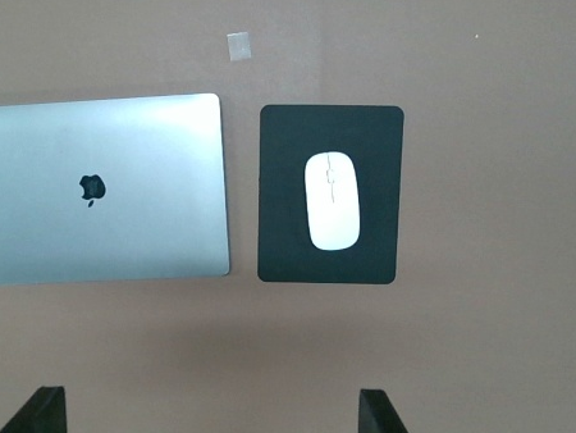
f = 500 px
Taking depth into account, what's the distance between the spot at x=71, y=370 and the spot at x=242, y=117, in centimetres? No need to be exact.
38 cm
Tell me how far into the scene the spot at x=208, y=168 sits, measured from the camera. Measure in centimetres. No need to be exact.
56 cm
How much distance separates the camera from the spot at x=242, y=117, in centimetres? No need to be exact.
57 cm
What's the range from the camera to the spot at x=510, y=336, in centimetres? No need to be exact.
62 cm
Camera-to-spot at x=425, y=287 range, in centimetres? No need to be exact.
61 cm
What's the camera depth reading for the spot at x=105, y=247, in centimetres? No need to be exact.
57 cm
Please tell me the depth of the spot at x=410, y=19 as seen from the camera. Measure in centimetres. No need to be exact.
56 cm
